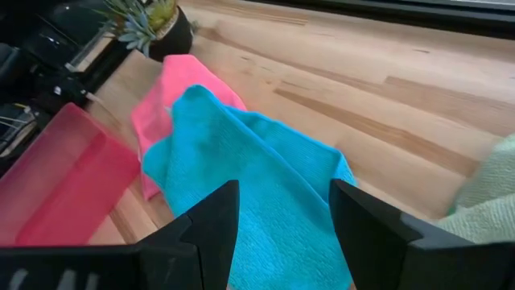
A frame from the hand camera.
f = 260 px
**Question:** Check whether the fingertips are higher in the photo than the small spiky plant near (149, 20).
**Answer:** no

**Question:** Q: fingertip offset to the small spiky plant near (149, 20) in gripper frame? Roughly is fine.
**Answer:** left by 19 centimeters, then up by 10 centimeters, then forward by 36 centimeters

